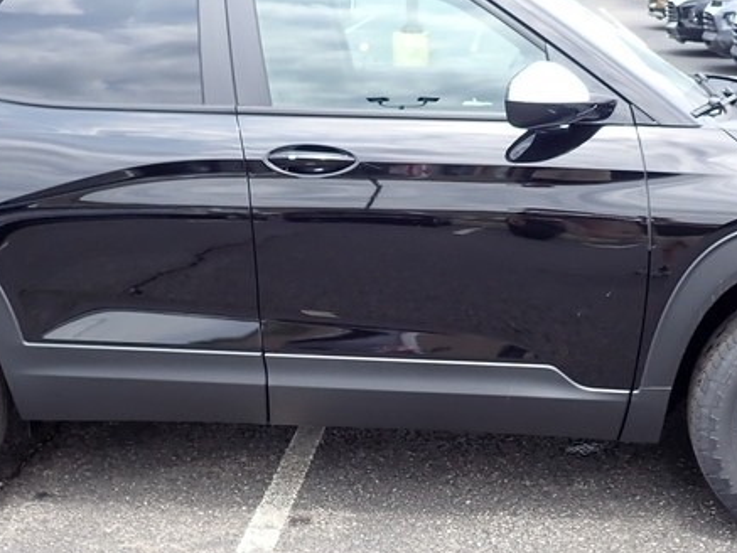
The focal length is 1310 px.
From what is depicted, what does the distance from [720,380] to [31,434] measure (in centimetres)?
245

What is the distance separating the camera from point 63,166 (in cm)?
373

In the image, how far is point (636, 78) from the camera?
368 cm

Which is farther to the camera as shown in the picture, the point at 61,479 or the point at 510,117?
the point at 61,479

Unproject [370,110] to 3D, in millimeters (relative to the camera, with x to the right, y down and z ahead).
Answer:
(4, -468, 3687)

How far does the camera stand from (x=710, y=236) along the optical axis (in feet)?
11.7

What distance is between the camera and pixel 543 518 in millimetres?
3973

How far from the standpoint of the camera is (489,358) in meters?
3.72

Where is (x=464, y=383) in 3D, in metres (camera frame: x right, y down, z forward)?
(0.27, 0.30, 3.73)

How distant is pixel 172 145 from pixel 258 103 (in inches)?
10.7

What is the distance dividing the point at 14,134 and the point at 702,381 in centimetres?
208

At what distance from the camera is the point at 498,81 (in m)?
3.70

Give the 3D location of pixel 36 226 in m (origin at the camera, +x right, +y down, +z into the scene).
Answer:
(-0.96, -0.14, 3.76)

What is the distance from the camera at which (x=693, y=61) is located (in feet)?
58.4

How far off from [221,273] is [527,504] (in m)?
1.20

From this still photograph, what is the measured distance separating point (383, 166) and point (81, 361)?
108 centimetres

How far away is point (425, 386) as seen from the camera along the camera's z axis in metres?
3.74

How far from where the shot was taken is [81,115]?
12.4 ft

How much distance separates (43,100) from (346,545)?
157cm
